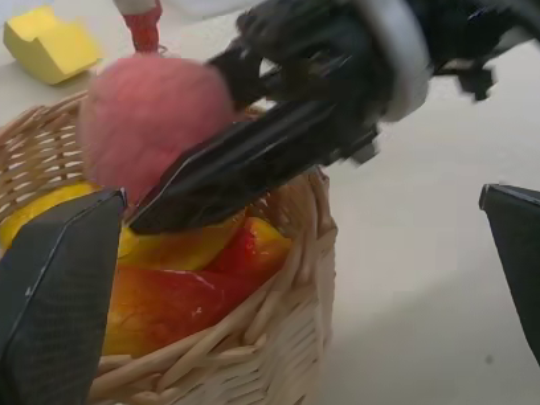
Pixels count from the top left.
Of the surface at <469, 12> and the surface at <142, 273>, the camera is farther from the surface at <142, 273>.
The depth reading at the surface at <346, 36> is 16.4 centimetres.
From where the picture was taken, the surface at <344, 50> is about 16.3 centimetres away.
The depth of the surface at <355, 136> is 17.6 centimetres.
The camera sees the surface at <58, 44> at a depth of 51.8 centimetres.
